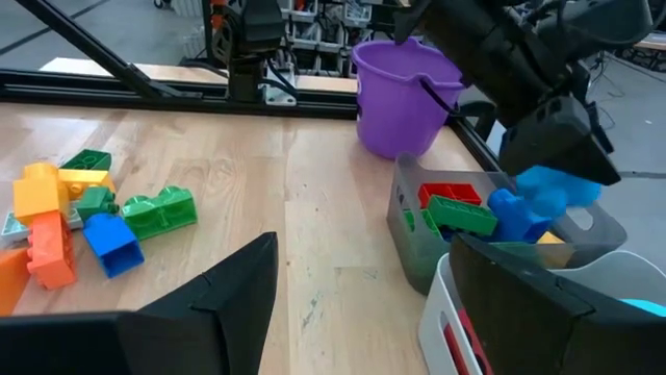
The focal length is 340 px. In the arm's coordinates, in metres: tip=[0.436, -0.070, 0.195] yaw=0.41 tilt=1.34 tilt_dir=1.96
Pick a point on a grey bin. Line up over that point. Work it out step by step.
Grey bin: pixel (417, 245)
Where the gripper would land: below the picture
Offset right in the picture ≈ 0.076 m
Offset up in the picture ≈ 0.137 m
Picture right, in the arm's axes = (cos(yaw), sin(yaw)) = (cos(0.41), sin(0.41)) = (0.917, 0.399)
Picture up, in the arm's axes = (-sin(yaw), cos(yaw)) = (-0.399, 0.917)
Move = offset right × picture right + offset up × picture up = 0.076 × (0.917, 0.399) + 0.137 × (-0.399, 0.917) = (0.015, 0.156) m
New position = tip + move = (0.436, -0.070) + (0.015, 0.156) = (0.451, 0.086) m
Distance to move = √(0.015² + 0.156²) = 0.157 m
Lined up before moving (within 0.02 m)? 0.157 ≥ 0.02, so no
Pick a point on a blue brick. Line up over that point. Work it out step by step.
Blue brick: pixel (558, 190)
Where the gripper would land: below the picture
Offset right in the picture ≈ 0.193 m
Offset up in the picture ≈ 0.164 m
Picture right, in the arm's axes = (cos(yaw), sin(yaw)) = (cos(0.41), sin(0.41)) = (0.917, 0.399)
Picture up, in the arm's axes = (-sin(yaw), cos(yaw)) = (-0.399, 0.917)
Move = offset right × picture right + offset up × picture up = 0.193 × (0.917, 0.399) + 0.164 × (-0.399, 0.917) = (0.112, 0.227) m
New position = tip + move = (0.436, -0.070) + (0.112, 0.227) = (0.548, 0.157) m
Distance to move = √(0.112² + 0.227²) = 0.253 m
Lined up before moving (within 0.02 m)? 0.253 ≥ 0.02, so no
